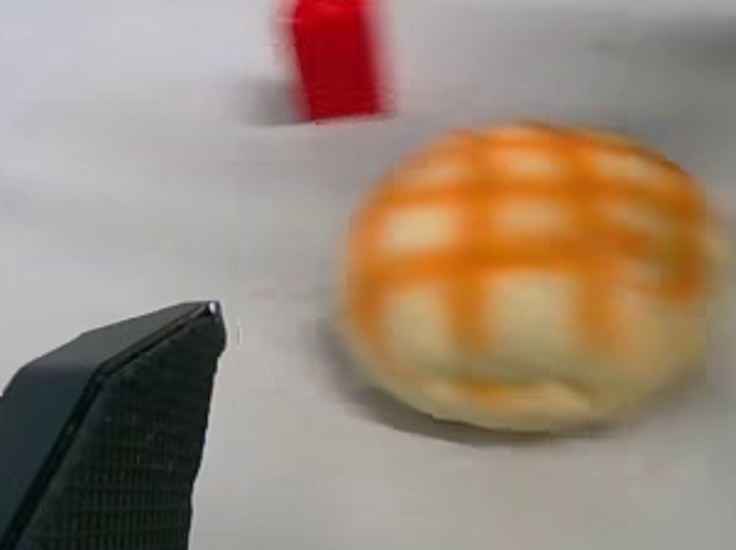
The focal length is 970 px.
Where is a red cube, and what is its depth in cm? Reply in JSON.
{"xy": [333, 42], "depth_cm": 30.1}
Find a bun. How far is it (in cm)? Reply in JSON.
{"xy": [529, 275], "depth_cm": 19.8}
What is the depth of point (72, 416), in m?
0.070
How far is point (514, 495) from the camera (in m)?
0.200
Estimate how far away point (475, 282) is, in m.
0.199
